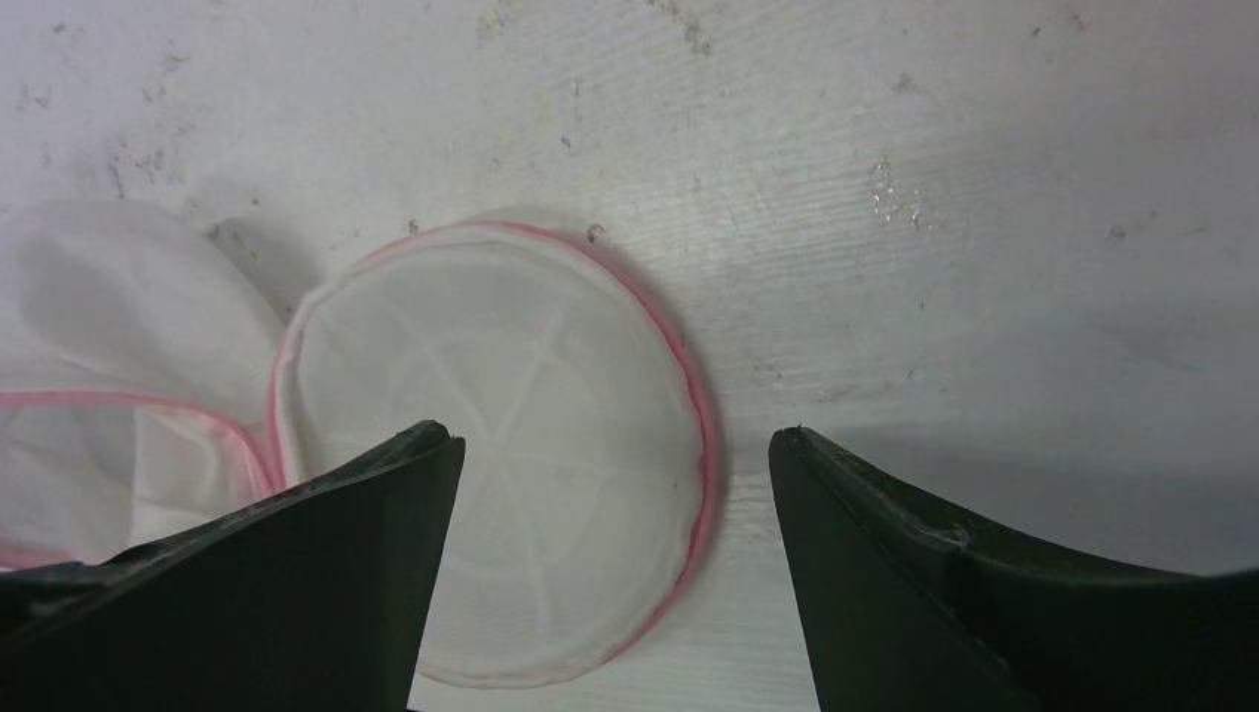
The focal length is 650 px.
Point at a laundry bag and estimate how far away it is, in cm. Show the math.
Pixel: (483, 333)
Opposite edges: (369, 257), (643, 632)
Size in pixels = sqrt((643 - 369)^2 + (632 - 257)^2) = 464 px
Physical size: about 16.1 cm
Distance = focal length * physical size / size in pixels = 650 * 16.1 / 464 = 22.6 cm
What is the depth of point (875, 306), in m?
0.170
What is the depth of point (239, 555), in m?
0.071
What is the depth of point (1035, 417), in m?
0.156
